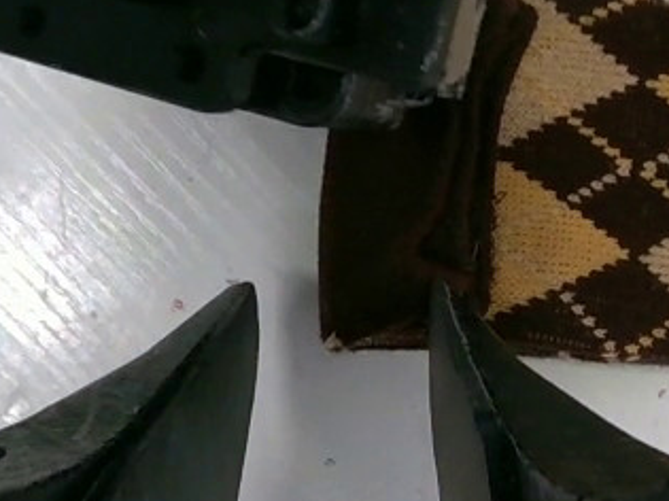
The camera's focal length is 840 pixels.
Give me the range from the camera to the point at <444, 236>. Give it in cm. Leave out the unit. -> 16.8
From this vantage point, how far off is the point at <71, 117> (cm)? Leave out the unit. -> 17.1
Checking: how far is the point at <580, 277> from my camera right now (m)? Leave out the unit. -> 0.170
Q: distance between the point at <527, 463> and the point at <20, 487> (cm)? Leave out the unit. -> 4.2
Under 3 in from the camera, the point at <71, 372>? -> No
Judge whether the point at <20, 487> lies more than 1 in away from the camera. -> Yes
